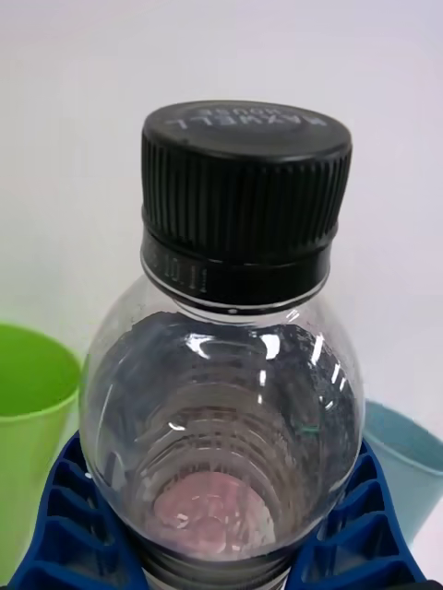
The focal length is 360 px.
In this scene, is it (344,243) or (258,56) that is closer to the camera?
(258,56)

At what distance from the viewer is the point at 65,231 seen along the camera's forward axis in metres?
0.384

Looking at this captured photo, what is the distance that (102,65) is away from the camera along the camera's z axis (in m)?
0.359

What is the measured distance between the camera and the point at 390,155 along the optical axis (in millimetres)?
507

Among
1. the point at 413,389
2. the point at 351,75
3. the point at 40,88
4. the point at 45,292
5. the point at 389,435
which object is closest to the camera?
the point at 40,88

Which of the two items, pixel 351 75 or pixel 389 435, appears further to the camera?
pixel 389 435

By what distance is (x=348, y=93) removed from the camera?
1.519ft

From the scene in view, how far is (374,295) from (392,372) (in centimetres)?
16.8

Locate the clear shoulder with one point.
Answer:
[222, 406]

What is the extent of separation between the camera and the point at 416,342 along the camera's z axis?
639 mm

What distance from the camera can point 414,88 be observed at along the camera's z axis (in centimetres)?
49.2

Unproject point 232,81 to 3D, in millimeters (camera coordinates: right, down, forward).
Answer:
(14, -244, 408)

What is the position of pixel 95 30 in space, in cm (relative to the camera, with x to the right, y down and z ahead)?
(-12.1, -25.9, 34.9)

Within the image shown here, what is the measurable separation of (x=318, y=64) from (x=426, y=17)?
0.569 ft

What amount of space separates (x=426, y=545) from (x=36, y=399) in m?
0.702

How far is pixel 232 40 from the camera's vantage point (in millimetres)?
396

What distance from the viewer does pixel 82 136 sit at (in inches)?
14.40

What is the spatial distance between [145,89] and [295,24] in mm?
198
